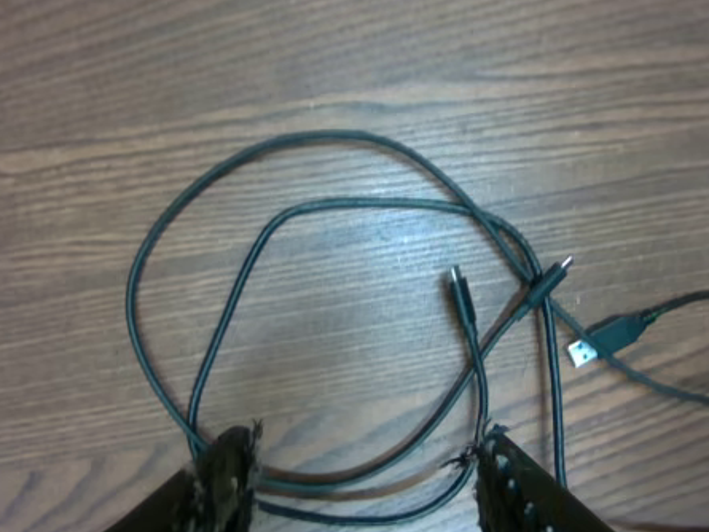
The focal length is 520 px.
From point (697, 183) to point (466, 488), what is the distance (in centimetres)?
21.0

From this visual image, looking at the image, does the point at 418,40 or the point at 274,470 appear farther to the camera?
the point at 418,40

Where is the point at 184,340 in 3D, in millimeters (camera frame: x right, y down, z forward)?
(-87, 38, 266)

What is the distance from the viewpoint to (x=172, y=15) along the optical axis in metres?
0.283

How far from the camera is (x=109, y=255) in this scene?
0.884ft

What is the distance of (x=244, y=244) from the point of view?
0.891ft

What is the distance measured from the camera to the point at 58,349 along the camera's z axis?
0.264 meters

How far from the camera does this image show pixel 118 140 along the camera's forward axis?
0.903 ft

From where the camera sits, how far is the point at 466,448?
0.264 m

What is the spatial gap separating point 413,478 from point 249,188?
17.2 cm

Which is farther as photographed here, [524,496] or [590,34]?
[590,34]

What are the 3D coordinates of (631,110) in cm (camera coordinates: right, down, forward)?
(15.5, -8.7, 28.4)

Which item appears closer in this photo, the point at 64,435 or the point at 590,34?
the point at 64,435

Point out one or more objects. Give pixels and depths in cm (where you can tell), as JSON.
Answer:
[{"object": "tangled cables", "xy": [338, 203]}, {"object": "silvery USB plug", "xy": [587, 351], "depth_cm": 26.9}]

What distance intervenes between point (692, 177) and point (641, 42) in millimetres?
82

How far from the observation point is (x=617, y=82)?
286mm

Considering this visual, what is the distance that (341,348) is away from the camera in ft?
0.878

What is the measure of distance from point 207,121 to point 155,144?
30mm
